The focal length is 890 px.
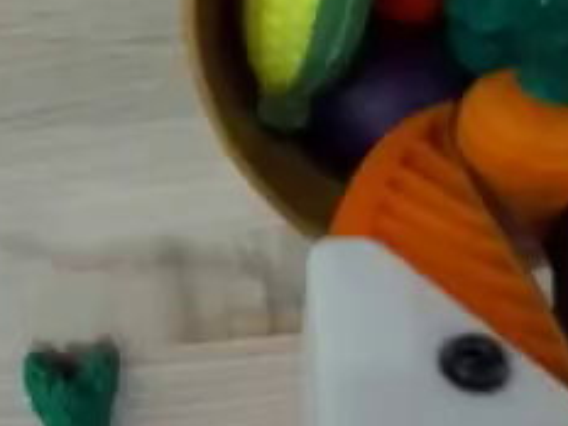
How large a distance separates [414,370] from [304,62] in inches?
5.04

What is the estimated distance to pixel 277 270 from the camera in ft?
1.069

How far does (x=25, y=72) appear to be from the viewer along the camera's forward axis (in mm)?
306

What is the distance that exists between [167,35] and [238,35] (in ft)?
0.231

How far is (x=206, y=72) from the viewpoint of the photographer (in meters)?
0.218

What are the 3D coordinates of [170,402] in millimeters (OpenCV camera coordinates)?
(-43, 71, 339)

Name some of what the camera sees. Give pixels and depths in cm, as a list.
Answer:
- small carrot [534, 128]: 16.3 cm

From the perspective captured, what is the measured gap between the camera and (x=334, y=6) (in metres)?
0.222

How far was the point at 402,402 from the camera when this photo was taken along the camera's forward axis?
0.114 m

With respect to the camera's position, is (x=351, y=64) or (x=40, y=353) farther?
(x=40, y=353)

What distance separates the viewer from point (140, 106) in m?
0.310

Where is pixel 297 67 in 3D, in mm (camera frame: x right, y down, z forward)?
(4, -38, 231)

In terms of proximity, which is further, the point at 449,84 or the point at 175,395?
the point at 175,395

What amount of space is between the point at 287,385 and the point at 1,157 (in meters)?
0.134

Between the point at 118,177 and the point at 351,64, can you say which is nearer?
the point at 351,64

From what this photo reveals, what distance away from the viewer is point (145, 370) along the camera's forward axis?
335 millimetres

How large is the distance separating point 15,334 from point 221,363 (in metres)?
0.077

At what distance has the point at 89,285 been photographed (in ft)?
1.071
